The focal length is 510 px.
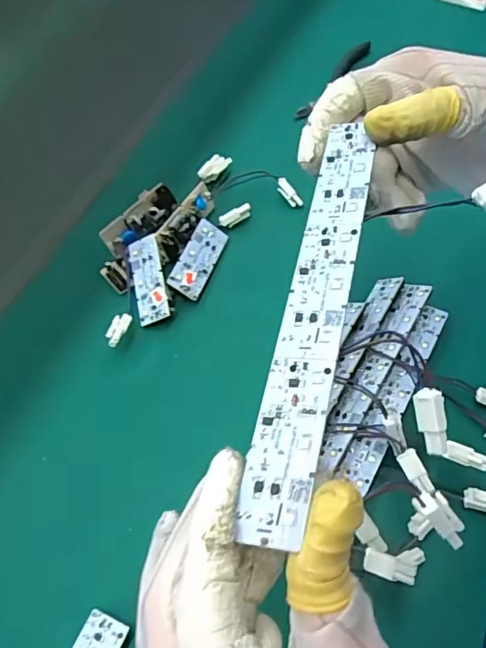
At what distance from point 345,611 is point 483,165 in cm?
22.7

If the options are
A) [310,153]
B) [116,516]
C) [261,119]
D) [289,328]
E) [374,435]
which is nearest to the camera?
[289,328]

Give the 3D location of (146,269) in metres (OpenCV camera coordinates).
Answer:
(-0.067, -0.038, 0.382)

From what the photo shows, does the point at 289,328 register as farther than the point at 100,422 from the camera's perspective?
No

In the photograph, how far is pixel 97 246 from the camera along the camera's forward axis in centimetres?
40.9

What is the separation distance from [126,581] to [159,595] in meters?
0.187

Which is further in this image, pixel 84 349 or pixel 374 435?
pixel 84 349

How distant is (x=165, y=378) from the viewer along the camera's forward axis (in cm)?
37.5

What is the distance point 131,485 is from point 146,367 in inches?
3.22

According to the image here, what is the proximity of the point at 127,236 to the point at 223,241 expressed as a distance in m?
0.070

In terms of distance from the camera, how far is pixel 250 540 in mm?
153

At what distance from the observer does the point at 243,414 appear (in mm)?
376

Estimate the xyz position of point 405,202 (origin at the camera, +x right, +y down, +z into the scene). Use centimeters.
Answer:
(8.3, -6.1, 25.2)

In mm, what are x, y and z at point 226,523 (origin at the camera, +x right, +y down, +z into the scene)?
(-4, 60, 153)

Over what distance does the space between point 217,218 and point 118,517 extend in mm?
231

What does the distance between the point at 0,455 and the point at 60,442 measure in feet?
0.121

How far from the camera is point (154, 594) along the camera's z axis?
0.569 feet

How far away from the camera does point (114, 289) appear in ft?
1.276

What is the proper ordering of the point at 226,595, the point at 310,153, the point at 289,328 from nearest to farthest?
the point at 226,595, the point at 289,328, the point at 310,153

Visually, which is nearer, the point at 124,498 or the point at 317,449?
the point at 317,449

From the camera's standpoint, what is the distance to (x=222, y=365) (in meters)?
0.376

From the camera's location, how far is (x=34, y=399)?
37.0cm

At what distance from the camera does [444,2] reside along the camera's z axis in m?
0.565
